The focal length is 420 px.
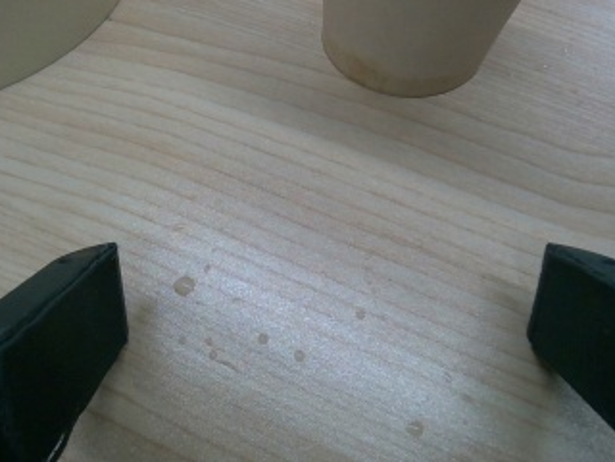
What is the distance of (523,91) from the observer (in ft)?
0.443

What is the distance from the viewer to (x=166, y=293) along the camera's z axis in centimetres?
10.2

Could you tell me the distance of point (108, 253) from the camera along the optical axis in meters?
0.076

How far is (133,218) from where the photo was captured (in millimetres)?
110

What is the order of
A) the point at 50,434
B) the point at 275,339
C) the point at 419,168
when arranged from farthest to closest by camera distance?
1. the point at 419,168
2. the point at 275,339
3. the point at 50,434

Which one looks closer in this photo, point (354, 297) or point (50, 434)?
point (50, 434)

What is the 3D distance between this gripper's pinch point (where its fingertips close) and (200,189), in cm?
3.9

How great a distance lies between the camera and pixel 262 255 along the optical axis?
0.107 m

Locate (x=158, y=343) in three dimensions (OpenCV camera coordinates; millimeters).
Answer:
(-35, 27, 97)

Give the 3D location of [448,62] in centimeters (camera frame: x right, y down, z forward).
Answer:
(4.0, -4.8, 12.1)

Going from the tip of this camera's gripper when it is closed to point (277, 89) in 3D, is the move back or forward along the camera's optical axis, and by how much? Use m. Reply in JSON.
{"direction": "forward", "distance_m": 0.019}

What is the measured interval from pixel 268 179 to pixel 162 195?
0.097 ft

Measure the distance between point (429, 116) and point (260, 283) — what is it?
73 millimetres

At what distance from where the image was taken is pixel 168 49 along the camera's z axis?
137 millimetres

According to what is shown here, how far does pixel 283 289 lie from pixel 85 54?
105 mm

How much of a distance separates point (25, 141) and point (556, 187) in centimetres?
15.4

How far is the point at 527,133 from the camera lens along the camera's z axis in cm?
12.8

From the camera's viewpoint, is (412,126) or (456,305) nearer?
(456,305)

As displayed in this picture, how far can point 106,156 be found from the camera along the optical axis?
0.387ft

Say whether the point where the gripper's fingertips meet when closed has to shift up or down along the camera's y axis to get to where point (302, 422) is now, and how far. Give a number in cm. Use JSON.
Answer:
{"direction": "down", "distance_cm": 3.3}

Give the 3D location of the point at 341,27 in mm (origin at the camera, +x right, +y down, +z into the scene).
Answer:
(10, -60, 123)

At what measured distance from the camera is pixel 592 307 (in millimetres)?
74

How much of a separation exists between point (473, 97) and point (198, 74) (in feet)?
0.288

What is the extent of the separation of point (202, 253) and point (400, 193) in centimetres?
5.6

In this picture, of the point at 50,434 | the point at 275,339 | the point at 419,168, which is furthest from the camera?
the point at 419,168

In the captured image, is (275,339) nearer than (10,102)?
Yes

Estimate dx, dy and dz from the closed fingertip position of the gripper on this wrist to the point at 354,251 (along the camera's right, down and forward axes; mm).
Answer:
(8, -3, -4)
